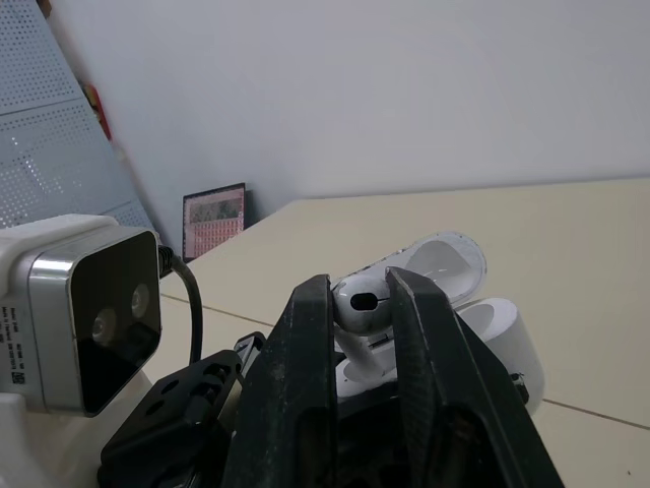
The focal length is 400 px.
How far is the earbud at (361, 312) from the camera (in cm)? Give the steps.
True size ≈ 1.4 cm
Opposite edges: (360, 275), (362, 335)
Apparent size = √((362 - 360)² + (335 - 275)²) = 60 px
Depth = focal length × true size / apparent size = 400 × 1.4 / 60 = 9.3 cm
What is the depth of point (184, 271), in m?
0.18
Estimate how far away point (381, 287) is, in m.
0.10
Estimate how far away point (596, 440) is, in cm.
21.4
